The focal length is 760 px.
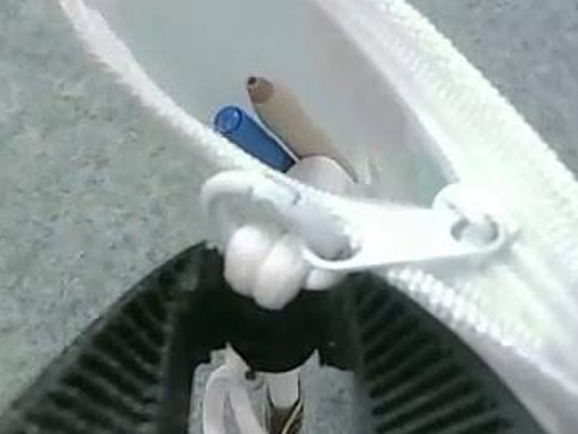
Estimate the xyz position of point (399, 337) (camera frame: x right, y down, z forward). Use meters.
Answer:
(0.016, 0.018, 0.114)

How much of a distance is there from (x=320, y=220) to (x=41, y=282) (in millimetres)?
220

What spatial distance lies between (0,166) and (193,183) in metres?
0.090

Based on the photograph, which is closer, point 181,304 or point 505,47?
point 181,304

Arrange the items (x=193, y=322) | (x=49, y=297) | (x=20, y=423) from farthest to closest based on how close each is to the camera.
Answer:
(x=49, y=297) → (x=193, y=322) → (x=20, y=423)

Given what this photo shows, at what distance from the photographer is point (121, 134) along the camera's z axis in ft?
1.159

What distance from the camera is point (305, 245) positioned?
13.3 centimetres

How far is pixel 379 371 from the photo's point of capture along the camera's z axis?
108 millimetres

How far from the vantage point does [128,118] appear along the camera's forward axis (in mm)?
358

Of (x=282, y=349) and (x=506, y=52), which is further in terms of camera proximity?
(x=506, y=52)

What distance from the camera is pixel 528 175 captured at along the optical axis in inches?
5.09

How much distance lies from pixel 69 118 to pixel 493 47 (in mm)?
205

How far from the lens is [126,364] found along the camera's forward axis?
0.107 m

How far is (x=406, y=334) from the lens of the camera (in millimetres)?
114

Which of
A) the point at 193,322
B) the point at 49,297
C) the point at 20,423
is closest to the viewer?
the point at 20,423

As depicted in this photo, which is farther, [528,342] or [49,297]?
[49,297]

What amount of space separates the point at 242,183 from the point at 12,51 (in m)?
0.294

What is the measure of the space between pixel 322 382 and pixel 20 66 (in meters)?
0.217

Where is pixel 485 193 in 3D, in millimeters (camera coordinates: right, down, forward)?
(34, -4, 132)

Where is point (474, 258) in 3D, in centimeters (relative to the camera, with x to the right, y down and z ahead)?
(3.2, 0.7, 12.9)

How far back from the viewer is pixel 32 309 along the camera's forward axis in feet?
1.040

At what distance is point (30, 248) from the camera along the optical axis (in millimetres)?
330

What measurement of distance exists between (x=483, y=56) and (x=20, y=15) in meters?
0.236
